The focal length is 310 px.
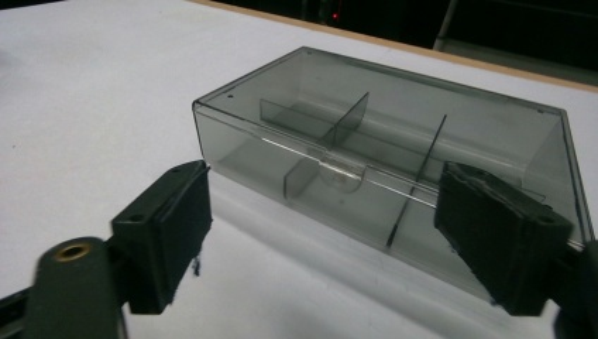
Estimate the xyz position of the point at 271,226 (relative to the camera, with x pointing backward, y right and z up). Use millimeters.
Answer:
(-166, -15, -31)

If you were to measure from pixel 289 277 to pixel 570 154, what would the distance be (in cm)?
14.7

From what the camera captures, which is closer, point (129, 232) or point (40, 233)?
point (129, 232)

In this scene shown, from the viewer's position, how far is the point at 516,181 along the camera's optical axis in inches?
7.78

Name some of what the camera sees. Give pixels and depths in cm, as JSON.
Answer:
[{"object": "grey box", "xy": [395, 149], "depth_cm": 22.0}]

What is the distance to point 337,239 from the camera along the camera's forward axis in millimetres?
162

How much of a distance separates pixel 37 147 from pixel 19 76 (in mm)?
136

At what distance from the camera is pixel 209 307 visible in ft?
0.428

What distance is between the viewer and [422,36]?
1.553 meters

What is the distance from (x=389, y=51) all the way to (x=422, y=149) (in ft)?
0.723

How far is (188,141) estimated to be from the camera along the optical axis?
8.69 inches

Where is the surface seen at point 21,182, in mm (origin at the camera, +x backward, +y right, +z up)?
(-180, -163, -8)

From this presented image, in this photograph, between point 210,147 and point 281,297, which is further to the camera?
point 210,147

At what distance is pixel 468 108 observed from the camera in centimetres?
20.1

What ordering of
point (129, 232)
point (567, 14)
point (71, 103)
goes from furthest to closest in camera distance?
1. point (567, 14)
2. point (71, 103)
3. point (129, 232)

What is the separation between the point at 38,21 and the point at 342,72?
43.3 cm

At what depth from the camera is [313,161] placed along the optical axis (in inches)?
5.48

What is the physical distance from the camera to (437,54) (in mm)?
423
